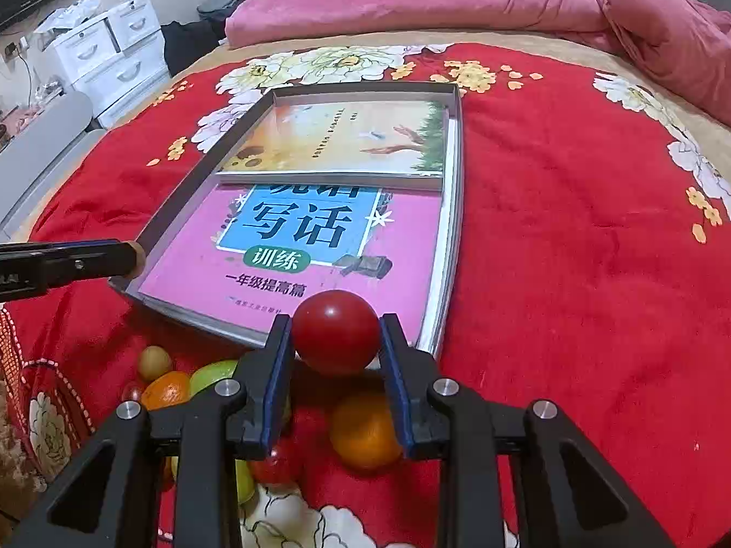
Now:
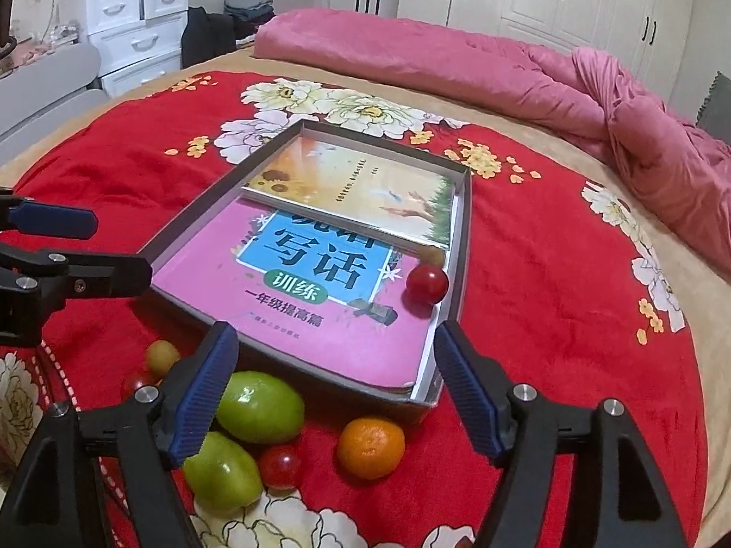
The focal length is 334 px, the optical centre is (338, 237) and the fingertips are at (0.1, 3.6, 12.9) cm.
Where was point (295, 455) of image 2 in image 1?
[286, 448]
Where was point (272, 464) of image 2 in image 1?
[260, 460]
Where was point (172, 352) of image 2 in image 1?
[162, 356]
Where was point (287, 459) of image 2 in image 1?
[275, 453]
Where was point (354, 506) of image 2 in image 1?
[359, 501]
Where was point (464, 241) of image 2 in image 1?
[459, 161]
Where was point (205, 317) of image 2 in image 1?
[185, 313]
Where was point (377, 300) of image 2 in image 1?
[367, 252]
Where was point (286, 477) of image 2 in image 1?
[276, 472]
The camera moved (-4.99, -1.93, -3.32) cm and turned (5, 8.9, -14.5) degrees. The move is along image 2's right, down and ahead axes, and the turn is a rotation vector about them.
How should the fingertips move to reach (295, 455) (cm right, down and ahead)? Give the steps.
In image 1: (286, 448)
Lens distortion: too large to triangulate
Estimated depth ≈ 15.5 cm
Right of the camera ≈ -2.4 cm
Down from the camera ≈ 12.0 cm
From the fingertips = (right, down, depth) − fingertips = (-2.4, 12.0, 15.5) − (0.1, 3.6, 12.9) = (-2.5, 8.4, 2.6) cm
If I closed now, would that point be between the fingertips? no
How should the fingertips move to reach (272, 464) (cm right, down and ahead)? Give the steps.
In image 1: (260, 460)
Lens distortion: too large to triangulate
Estimated depth ≈ 14.8 cm
Right of the camera ≈ -3.6 cm
Down from the camera ≈ 12.3 cm
From the fingertips = (right, down, depth) − fingertips = (-3.6, 12.3, 14.8) − (0.1, 3.6, 12.9) = (-3.7, 8.7, 1.9) cm
If I closed now, would that point be between the fingertips? no
